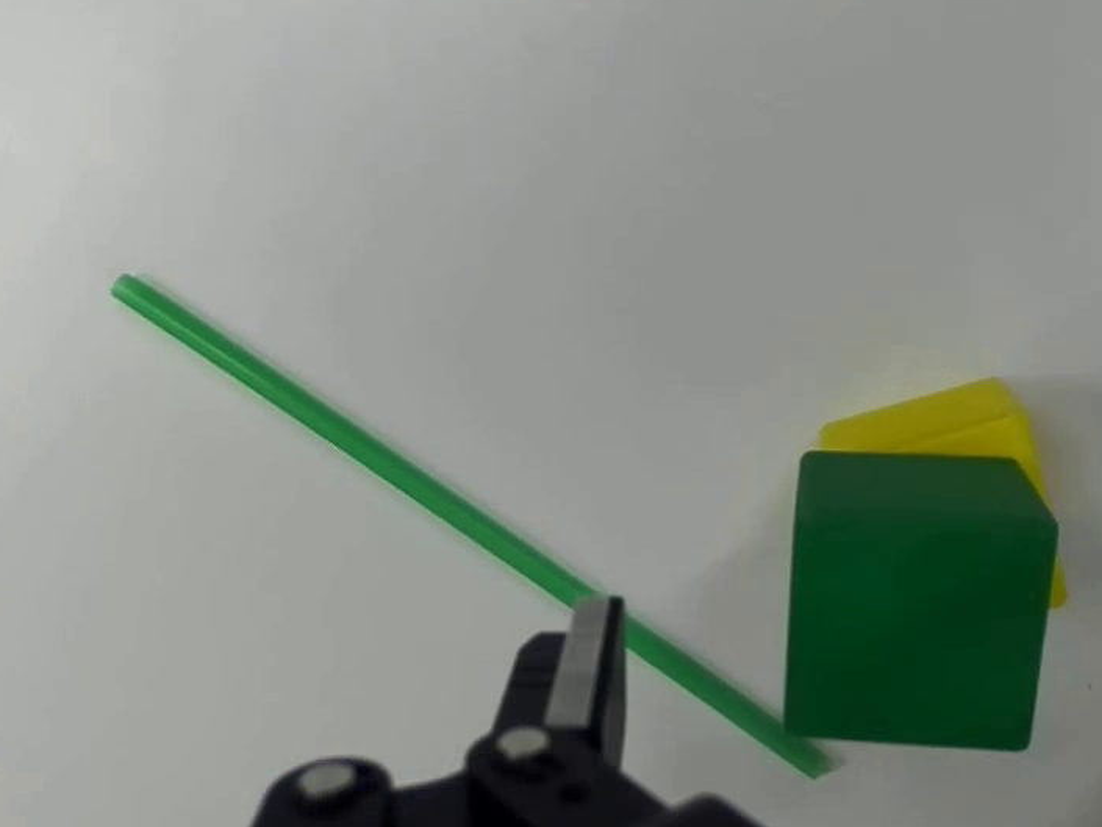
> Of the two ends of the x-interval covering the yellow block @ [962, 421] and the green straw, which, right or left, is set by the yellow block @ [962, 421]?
right
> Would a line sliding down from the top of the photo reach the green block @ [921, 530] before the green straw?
no
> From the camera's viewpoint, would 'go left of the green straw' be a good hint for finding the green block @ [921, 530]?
no
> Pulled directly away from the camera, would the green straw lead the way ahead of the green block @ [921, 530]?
yes
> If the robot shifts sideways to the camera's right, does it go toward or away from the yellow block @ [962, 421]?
toward
